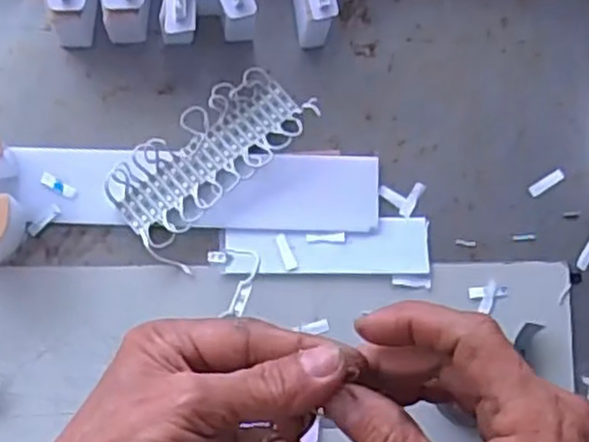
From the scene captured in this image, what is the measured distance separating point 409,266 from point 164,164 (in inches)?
6.83

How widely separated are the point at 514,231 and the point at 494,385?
269mm

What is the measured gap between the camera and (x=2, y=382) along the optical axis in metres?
0.459

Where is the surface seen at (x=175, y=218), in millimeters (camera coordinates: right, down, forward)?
(-77, -2, 487)

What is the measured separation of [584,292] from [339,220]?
169mm

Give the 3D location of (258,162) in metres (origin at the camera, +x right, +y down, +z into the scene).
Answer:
(-0.024, -0.038, 0.501)

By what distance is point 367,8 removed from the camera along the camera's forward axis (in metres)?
0.548

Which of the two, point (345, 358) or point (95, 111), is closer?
point (345, 358)

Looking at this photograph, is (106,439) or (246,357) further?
(246,357)

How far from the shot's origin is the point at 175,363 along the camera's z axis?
302 millimetres

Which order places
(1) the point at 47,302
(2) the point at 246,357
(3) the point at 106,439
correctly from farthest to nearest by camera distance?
(1) the point at 47,302
(2) the point at 246,357
(3) the point at 106,439

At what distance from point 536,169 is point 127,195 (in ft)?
0.900

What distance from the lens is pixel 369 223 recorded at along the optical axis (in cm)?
51.1

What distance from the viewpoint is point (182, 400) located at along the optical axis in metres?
0.272

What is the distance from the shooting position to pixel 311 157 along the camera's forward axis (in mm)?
508

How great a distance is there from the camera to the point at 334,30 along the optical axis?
0.542 metres

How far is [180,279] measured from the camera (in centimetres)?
48.6

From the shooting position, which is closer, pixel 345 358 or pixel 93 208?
pixel 345 358

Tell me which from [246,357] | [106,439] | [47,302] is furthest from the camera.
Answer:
[47,302]

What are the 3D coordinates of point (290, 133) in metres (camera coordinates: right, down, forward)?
(-0.004, -0.056, 0.507)

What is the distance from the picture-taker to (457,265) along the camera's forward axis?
51.7 cm

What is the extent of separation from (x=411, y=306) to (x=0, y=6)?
14.76 inches

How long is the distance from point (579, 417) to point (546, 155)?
0.993ft
